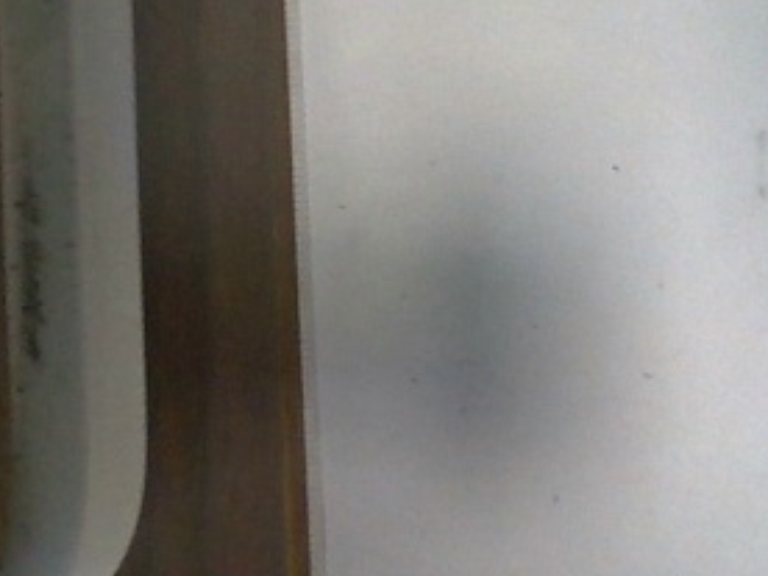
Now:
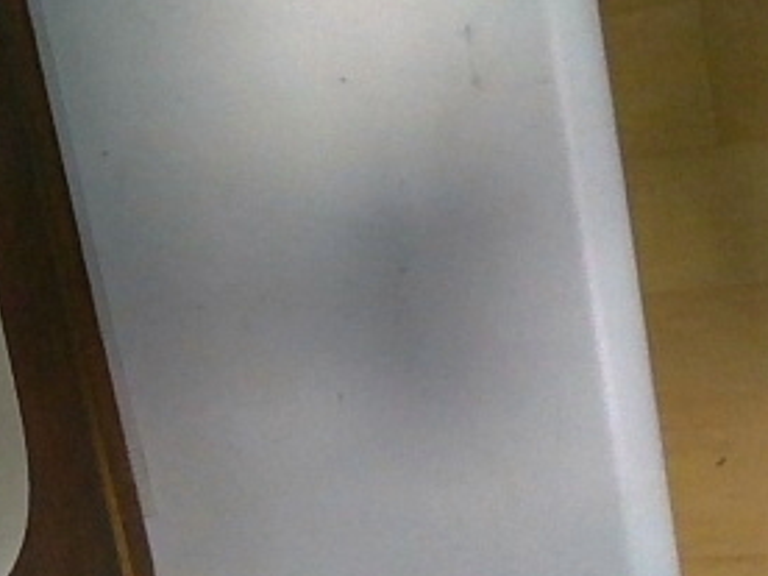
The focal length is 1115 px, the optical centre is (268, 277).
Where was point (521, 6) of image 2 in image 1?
out of view
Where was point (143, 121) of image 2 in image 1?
[388, 178]
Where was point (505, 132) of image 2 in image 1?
out of view
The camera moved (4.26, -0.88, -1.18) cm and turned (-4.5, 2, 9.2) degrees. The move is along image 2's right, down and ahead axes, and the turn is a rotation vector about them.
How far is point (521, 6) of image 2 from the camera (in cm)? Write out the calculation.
Same point in image 1: out of view, so can't triangulate
Depth: about 23.2 cm
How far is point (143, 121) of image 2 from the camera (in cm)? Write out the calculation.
Same point in image 1: (388, 178)
Lens distortion: small
With the camera's turn undone = (388, 178) rotated by (4.5, -2, -9.2) degrees = (325, 75)
Parallax in x = 325 - 143 = 182 px
Pixels from centre = 325 - 268 = 57 px
Depth = (focal length * move right - pixels from centre * move ahead) / parallax = (1115 * 4.26 - 57 * (-1.18)) / 182 = (4749.9 - (-67.26)) / 182 = 4817.16 / 182 = 26.5 cm
